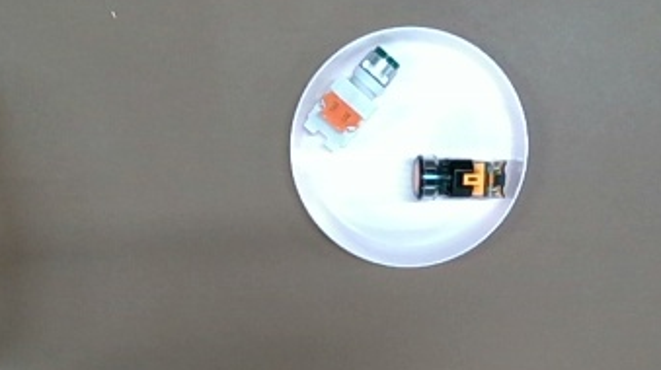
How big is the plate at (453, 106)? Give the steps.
True span ≈ 18.4 cm
Edges: (409, 28), (409, 265)
Span in the image = 265 - 28 = 237 px
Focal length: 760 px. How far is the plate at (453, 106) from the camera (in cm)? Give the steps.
Depth = focal length · true span / span in the image = 760 · 18.4 / 237 = 59.0 cm
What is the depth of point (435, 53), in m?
0.582
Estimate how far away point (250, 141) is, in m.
0.611
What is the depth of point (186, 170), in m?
0.619
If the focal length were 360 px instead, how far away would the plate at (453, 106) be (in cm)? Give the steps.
Depth = focal length · true span / span in the image = 360 · 18.4 / 237 = 27.9 cm
